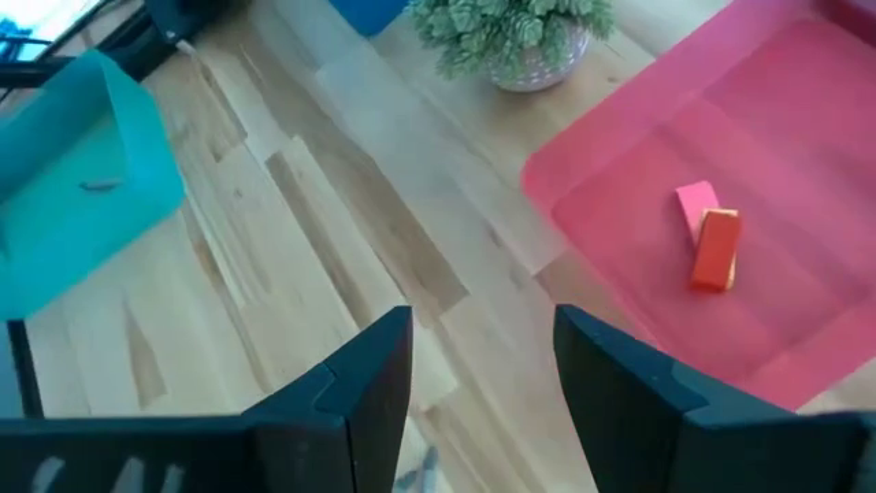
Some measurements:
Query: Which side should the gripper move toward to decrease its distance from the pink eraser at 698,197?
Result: right
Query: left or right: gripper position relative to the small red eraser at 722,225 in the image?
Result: left
